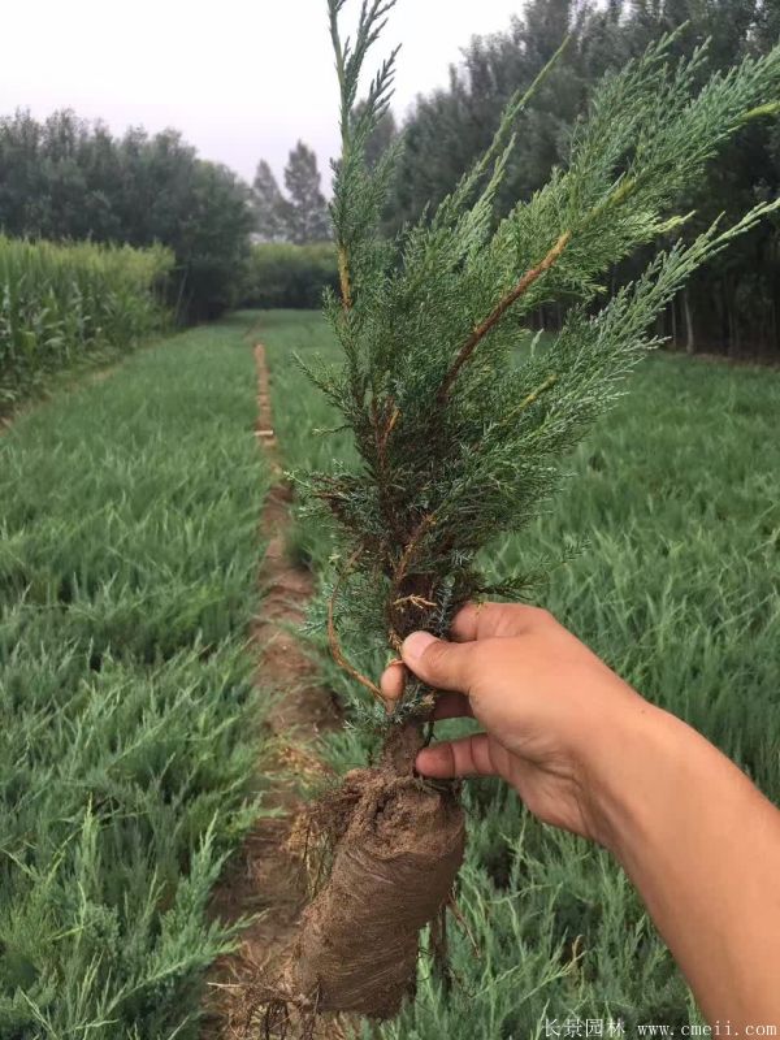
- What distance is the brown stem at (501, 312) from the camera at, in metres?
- 0.501 metres
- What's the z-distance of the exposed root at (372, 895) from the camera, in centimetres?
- 54.4 centimetres
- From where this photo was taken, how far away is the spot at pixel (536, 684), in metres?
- 0.516 metres
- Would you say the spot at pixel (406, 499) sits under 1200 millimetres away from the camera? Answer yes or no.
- Yes
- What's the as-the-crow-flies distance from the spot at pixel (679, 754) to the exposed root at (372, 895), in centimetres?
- 18.4 centimetres
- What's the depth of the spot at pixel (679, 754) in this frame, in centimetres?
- 46.9 centimetres
